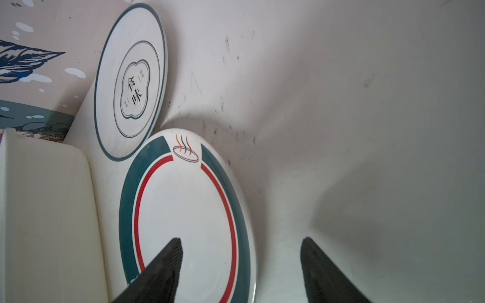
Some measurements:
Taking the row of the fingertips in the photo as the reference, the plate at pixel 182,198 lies above it.
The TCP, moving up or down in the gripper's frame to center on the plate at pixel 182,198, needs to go 3.2 cm down.
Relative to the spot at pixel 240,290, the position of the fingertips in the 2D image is higher.
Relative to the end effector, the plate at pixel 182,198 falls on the left.
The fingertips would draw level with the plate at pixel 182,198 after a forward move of 7.2 cm.
